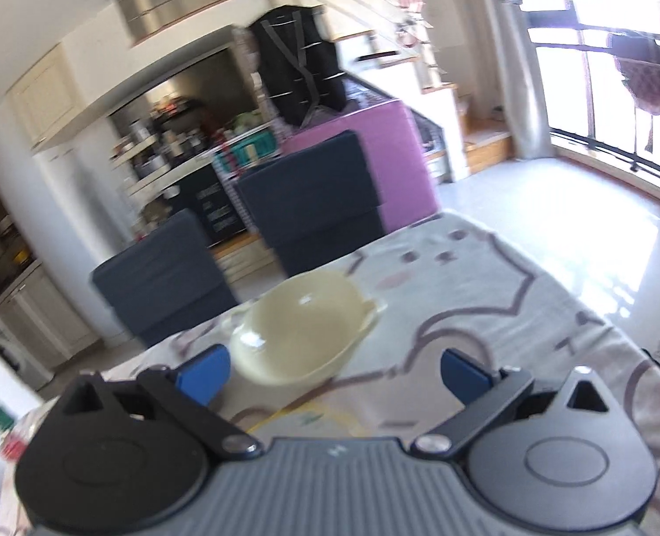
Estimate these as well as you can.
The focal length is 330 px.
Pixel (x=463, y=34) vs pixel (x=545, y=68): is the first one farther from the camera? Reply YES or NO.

YES.

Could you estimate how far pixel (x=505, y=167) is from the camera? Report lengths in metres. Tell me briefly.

Approximately 2.22 metres.

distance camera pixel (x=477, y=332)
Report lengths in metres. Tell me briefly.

Approximately 0.34 metres.

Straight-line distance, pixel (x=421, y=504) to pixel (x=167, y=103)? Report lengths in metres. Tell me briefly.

Just about 2.14 metres.

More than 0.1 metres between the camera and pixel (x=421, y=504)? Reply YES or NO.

NO.

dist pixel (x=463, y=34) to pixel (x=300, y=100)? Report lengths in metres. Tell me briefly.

roughly 1.77 metres

